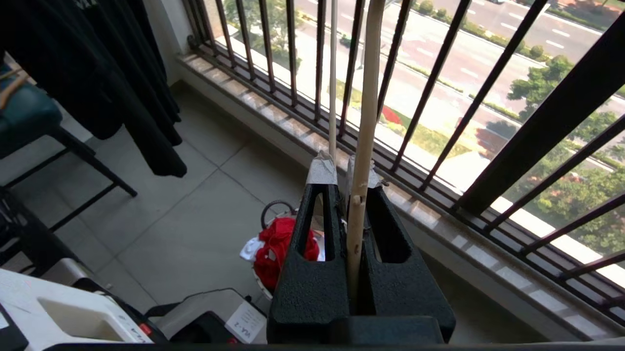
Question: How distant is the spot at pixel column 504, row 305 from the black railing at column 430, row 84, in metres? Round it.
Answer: Roughly 0.89 meters in a straight line.

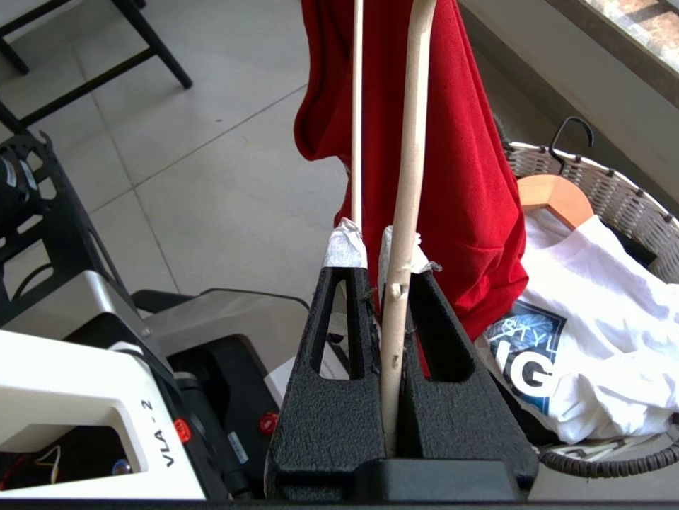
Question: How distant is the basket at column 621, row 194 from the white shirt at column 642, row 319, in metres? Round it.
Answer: Roughly 0.16 meters in a straight line.

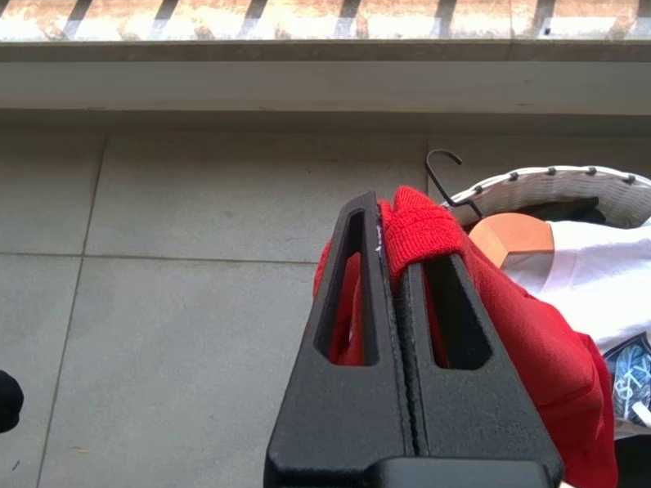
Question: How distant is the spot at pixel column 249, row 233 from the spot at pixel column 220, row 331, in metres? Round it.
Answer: Roughly 0.17 meters in a straight line.

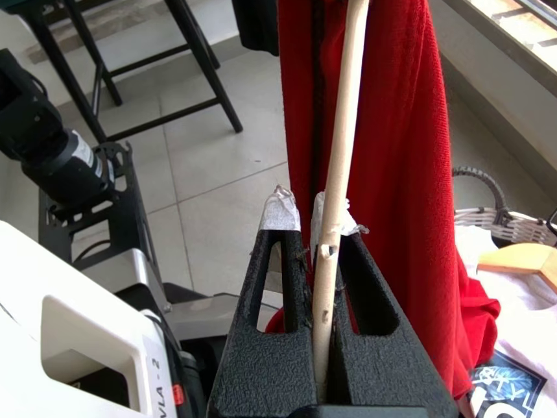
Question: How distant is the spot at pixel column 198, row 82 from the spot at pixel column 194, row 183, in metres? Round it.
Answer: Roughly 0.49 meters in a straight line.

